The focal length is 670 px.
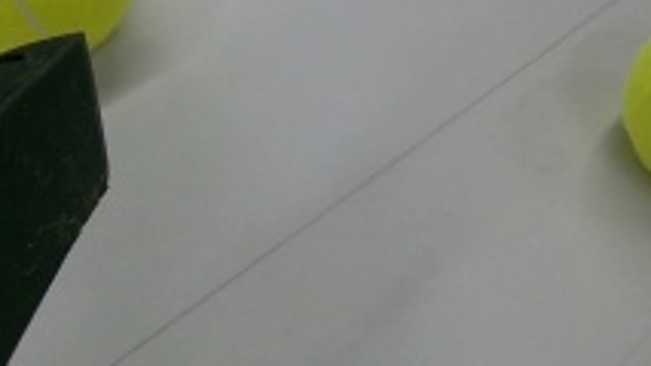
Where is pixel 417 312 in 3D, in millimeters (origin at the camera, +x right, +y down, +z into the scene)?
(27, 38, 198)

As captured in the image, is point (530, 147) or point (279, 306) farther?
point (530, 147)

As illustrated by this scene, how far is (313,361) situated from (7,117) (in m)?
0.13

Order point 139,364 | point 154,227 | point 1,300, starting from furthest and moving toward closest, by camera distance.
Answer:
point 154,227, point 139,364, point 1,300

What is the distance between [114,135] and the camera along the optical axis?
0.722 ft

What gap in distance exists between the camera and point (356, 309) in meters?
0.20

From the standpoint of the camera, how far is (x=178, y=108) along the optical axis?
8.96 inches

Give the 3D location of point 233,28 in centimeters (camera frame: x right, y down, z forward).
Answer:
(-3.4, -5.8, 24.8)

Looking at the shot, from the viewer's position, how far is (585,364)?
194mm

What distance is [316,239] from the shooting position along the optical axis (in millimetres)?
207

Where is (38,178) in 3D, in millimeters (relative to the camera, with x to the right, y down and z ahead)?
(-34, -1, 81)

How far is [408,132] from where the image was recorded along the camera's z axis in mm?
230

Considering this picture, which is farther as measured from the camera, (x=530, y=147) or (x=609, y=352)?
(x=530, y=147)

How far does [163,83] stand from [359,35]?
7.5 centimetres

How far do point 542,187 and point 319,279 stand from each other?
8.3cm

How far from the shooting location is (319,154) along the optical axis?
0.22 metres

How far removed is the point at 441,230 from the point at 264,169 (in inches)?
2.37

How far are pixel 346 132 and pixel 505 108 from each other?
0.06m

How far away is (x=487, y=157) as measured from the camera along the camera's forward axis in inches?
8.97

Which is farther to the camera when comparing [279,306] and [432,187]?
[432,187]

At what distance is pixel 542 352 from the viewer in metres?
0.20

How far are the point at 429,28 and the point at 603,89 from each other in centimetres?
7.1

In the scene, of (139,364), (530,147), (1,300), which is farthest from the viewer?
(530,147)
